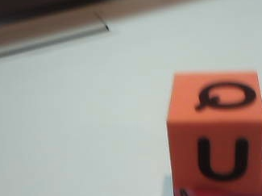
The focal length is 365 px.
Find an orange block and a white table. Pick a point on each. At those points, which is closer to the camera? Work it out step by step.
Orange block: pixel (216, 130), depth ≈ 19.8 cm
White table: pixel (1, 166), depth ≈ 34.5 cm
Comparison: 19.8 < 34.5
Closer to the camera: orange block
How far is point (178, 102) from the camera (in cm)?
21.3
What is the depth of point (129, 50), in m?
0.52
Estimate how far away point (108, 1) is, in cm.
71.9
